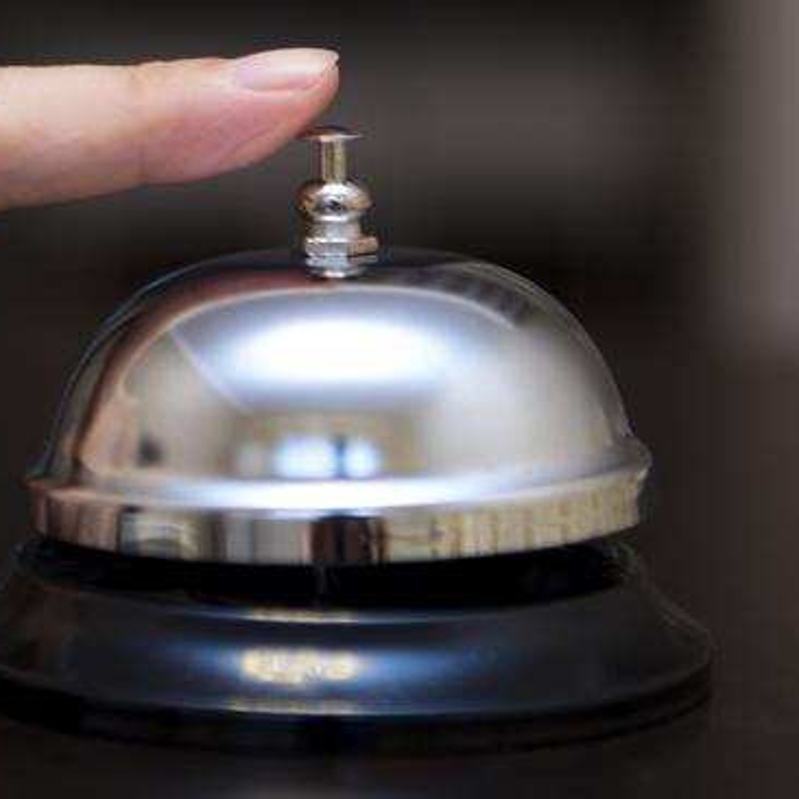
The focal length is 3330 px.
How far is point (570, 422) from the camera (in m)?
0.377
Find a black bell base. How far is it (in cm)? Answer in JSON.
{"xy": [330, 649], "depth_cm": 35.9}
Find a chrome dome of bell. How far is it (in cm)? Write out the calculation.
Pixel: (337, 413)
Edge pixels: (57, 422), (621, 404)
Size in pixels = sqrt((621 - 57)^2 + (422 - 404)^2) = 564 px
Physical size ≈ 6.3 cm
Distance = focal length * physical size / size in pixels = 3330 * 6.3 / 564 = 37.2 cm
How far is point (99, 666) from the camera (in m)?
0.366
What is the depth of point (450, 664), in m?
0.358
